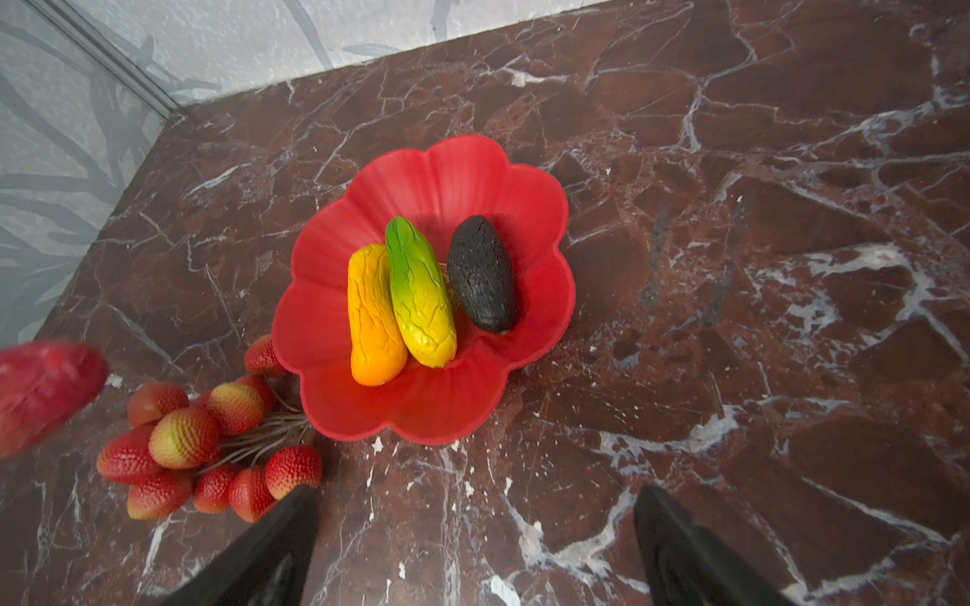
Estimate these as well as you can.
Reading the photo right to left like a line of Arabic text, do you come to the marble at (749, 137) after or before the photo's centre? Before.
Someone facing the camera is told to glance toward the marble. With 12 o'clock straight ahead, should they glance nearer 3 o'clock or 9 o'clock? 9 o'clock.
